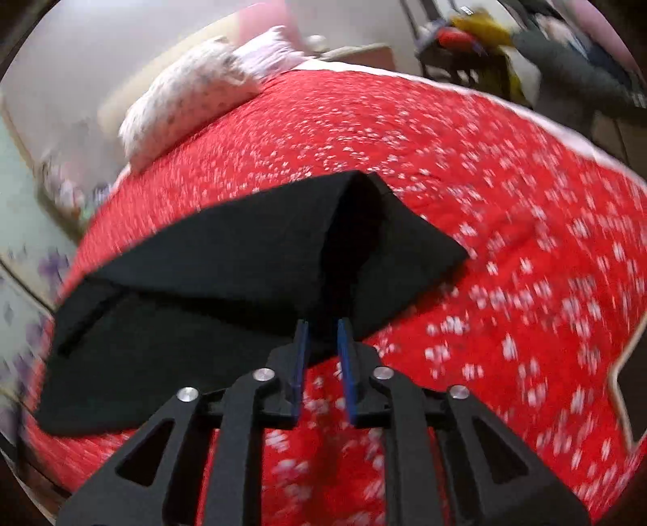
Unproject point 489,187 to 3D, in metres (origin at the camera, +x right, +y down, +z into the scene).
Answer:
(0.161, -0.073, 0.196)

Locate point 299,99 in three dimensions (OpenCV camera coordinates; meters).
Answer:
(-0.072, -0.472, 0.607)

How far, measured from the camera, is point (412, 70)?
136.9 cm

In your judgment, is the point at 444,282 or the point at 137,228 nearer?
the point at 444,282

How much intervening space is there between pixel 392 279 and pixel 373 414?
0.111m

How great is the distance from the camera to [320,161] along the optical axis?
0.330m

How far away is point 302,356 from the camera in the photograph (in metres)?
0.087

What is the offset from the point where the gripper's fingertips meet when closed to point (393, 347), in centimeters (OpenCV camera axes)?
(4.0, 1.3, 0.9)

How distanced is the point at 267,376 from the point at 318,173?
28.2cm

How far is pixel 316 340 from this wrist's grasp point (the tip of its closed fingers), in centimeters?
2.5

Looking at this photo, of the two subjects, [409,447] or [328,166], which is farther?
[328,166]

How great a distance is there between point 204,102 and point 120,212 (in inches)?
21.88

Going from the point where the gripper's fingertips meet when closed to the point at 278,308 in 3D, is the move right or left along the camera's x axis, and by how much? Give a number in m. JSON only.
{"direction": "left", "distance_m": 0.032}

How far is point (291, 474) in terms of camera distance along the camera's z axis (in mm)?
103

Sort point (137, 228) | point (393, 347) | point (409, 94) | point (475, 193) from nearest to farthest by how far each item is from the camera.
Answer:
1. point (393, 347)
2. point (475, 193)
3. point (409, 94)
4. point (137, 228)

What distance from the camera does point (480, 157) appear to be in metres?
0.224

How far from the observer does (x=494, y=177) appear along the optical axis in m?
0.200

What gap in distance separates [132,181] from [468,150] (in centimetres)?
146.9

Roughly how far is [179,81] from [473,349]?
3.990 ft

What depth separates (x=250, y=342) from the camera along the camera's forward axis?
0.554 feet

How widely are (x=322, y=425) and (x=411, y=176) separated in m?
0.241

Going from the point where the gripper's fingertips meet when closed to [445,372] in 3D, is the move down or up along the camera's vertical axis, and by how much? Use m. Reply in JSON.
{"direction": "down", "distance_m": 0.023}

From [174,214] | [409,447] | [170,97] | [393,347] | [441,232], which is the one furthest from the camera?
[170,97]

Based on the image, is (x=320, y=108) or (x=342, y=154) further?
(x=320, y=108)

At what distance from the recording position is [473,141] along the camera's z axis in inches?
9.55

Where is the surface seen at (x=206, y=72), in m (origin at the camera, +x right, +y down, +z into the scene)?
(-0.475, -0.773, 0.702)

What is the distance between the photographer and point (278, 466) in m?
0.108
